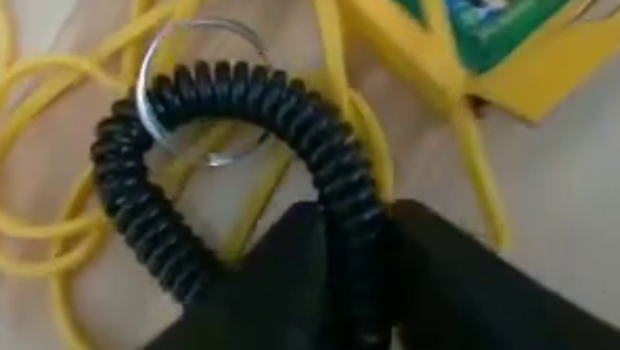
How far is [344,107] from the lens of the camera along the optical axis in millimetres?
114

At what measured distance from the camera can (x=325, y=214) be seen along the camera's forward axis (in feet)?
0.330

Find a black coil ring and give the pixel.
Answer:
[241,179]

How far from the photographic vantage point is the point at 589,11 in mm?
104

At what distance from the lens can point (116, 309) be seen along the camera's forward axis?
117mm

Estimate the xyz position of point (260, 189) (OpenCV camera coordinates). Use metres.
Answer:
(-0.008, 0.002, 0.117)

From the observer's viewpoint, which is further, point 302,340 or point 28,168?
point 28,168

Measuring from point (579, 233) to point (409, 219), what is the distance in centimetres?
3.0

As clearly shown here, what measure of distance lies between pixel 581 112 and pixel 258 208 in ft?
0.184

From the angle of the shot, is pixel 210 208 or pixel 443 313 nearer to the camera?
pixel 443 313

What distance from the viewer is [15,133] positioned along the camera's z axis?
12.7 cm

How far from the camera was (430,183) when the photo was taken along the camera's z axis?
11.4 cm

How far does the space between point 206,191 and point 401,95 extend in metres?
0.038

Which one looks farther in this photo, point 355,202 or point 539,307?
point 355,202

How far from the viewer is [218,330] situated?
0.066m

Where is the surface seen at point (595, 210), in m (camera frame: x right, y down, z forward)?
(0.045, 0.005, 0.108)

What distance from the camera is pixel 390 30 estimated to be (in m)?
0.110

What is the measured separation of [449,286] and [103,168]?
0.059 metres
